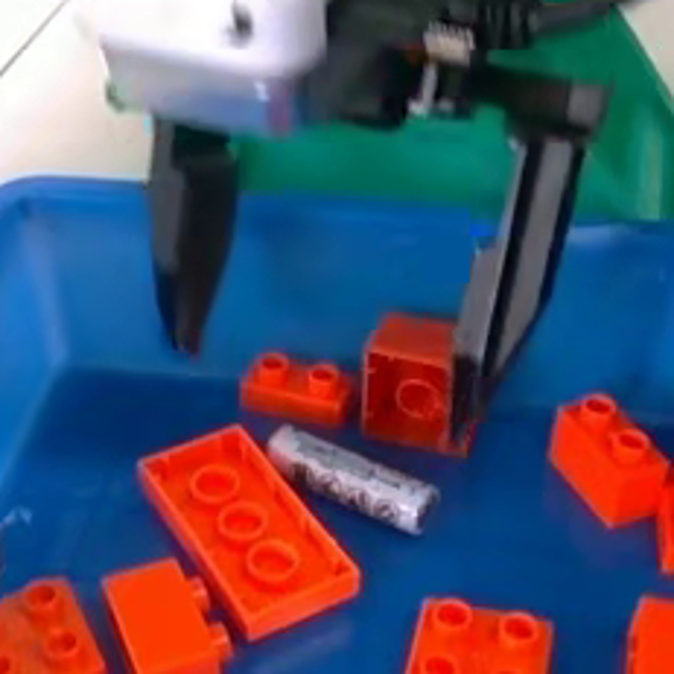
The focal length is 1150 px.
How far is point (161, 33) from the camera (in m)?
0.182
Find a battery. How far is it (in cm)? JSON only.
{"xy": [319, 468], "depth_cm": 30.2}
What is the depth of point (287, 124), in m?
0.190
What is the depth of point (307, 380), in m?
0.324
